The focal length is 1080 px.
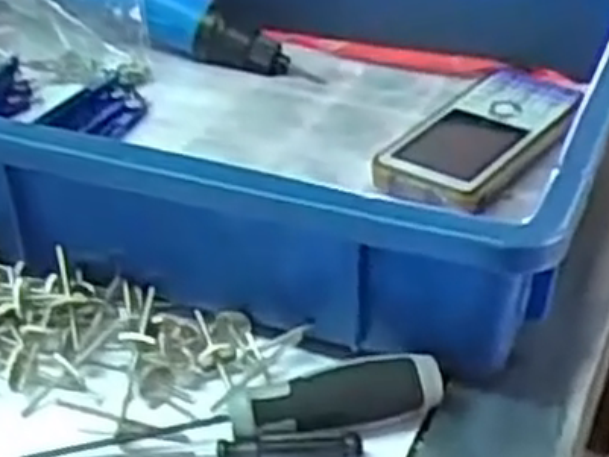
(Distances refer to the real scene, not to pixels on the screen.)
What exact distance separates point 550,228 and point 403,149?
0.173m

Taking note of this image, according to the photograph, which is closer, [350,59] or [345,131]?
[345,131]

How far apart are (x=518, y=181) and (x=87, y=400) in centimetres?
23.2

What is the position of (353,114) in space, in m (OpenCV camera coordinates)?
(0.027, -0.062, 0.600)

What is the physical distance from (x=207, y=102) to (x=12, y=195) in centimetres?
19.3

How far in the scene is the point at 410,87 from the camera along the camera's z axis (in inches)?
24.69

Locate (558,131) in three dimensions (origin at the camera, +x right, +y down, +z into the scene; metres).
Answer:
(0.126, -0.048, 0.540)

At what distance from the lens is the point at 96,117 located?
59.0 centimetres

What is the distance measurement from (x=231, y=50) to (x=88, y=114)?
0.346 feet

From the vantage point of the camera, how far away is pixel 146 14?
650 mm

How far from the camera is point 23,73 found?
0.632m

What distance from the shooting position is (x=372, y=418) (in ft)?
1.247

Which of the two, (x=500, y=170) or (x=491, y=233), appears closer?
(x=491, y=233)

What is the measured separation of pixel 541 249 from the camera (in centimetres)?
35.3

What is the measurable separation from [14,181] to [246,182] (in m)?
0.102

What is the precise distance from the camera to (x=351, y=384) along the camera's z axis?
1.257 feet

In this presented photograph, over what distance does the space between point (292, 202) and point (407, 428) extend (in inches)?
3.59

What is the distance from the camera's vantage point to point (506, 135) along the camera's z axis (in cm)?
53.4

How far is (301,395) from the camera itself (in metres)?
0.380

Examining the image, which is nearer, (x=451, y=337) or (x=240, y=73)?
(x=451, y=337)

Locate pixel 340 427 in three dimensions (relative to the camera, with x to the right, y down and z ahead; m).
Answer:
(0.013, 0.070, 0.375)

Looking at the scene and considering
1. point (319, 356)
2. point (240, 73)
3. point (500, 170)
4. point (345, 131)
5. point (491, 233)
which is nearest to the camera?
point (491, 233)

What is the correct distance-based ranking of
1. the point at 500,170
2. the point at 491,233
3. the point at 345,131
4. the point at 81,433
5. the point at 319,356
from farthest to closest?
the point at 345,131 → the point at 500,170 → the point at 319,356 → the point at 81,433 → the point at 491,233
